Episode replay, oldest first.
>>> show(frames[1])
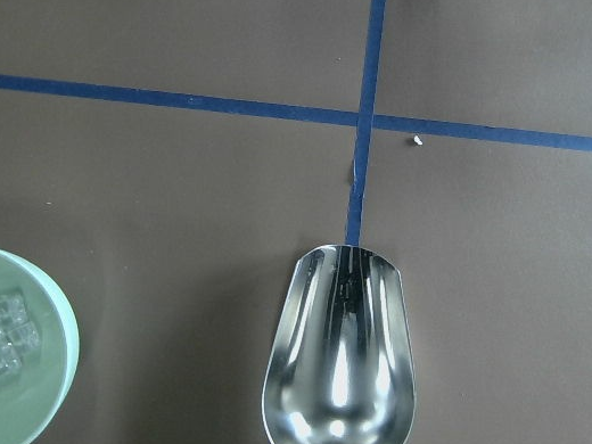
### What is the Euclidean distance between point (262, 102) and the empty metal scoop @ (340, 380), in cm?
20.0 cm.

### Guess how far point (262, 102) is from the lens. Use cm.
37.6 cm.

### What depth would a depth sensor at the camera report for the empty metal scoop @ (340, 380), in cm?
35.1 cm.

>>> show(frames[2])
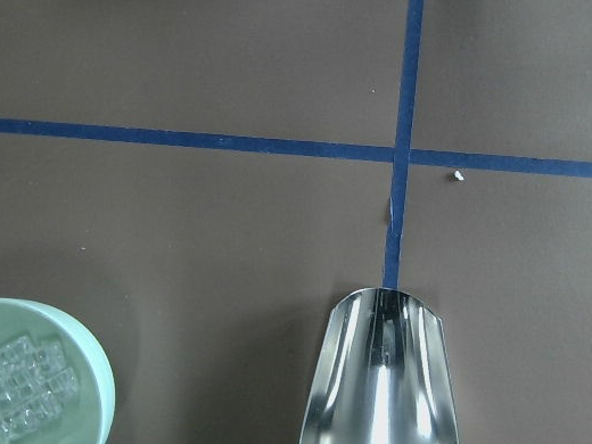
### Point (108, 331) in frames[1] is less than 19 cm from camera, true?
No.

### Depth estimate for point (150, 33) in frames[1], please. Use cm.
38.0 cm.

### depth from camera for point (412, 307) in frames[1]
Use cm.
37.3 cm.

